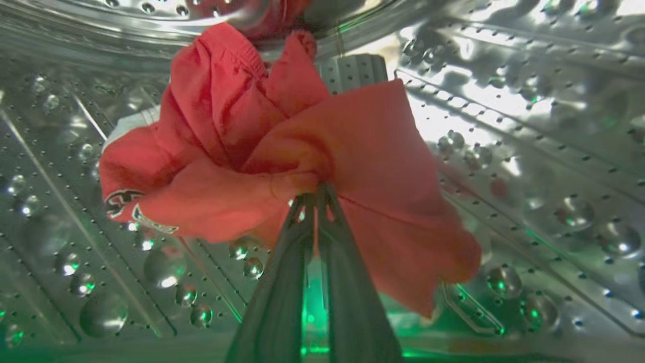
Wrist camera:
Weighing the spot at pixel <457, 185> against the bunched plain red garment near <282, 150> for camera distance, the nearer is the bunched plain red garment near <282, 150>.
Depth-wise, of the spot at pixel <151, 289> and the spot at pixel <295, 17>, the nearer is the spot at pixel <151, 289>.
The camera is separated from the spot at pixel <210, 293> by 7.6 inches.
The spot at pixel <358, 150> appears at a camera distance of 5.2 inches.
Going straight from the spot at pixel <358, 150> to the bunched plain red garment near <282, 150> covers 1.6 inches.
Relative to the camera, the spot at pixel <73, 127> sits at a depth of 8.3 inches.
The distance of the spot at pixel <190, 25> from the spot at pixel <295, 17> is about 3.9 inches.
